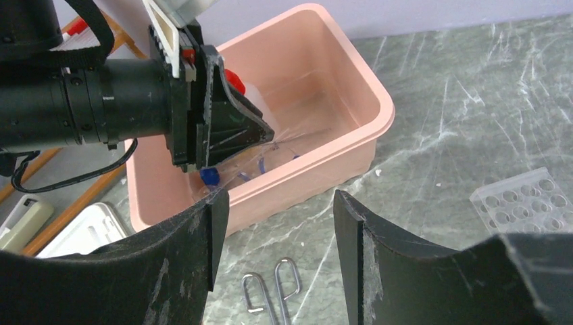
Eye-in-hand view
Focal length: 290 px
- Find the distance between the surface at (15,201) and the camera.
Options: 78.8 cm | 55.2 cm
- 55.2 cm
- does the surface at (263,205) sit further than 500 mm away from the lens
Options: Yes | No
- No
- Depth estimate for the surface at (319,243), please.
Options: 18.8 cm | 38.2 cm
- 38.2 cm
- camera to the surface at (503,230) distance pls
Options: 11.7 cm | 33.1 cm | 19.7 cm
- 33.1 cm
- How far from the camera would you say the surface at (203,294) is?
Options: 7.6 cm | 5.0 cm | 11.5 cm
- 11.5 cm
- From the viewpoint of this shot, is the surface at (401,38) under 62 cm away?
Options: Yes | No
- Yes
